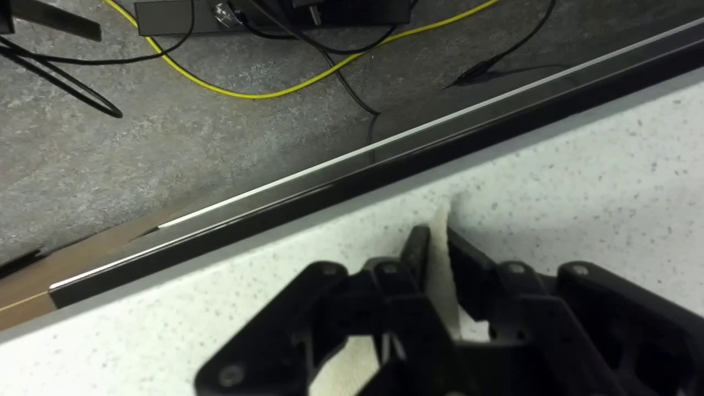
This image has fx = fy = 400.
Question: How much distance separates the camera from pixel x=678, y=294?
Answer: 18.1 cm.

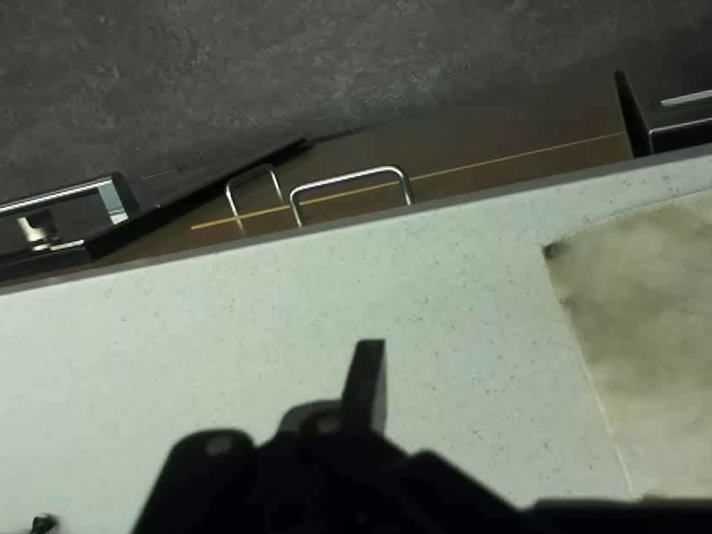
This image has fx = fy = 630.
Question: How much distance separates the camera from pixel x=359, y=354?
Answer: 14.4 cm.

